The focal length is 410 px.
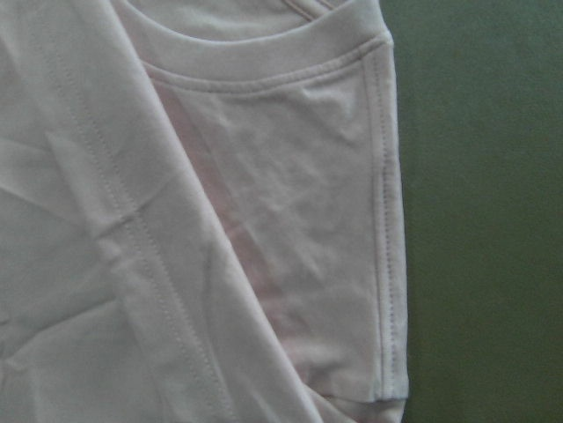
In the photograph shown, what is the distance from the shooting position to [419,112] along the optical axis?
0.157m

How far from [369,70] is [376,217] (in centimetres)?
5.6

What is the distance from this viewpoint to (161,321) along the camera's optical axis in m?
0.149

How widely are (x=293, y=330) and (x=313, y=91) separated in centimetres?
9.1

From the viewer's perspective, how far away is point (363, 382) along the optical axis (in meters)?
0.145

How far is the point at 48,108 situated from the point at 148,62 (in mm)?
43

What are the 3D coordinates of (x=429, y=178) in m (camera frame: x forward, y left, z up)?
(0.155, -0.056, 0.012)

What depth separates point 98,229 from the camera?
154 millimetres

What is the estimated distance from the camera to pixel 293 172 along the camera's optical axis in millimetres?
156

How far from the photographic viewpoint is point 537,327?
0.148 meters

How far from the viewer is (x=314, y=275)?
152mm

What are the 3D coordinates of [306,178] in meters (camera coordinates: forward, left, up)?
(0.155, -0.009, 0.012)

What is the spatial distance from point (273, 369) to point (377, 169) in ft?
0.269

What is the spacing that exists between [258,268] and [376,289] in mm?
44

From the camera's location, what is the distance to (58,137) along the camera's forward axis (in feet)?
0.519

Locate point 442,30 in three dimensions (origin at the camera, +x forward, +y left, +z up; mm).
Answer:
(159, -62, 70)

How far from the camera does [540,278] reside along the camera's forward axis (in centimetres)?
15.0

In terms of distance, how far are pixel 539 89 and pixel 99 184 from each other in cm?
17.2
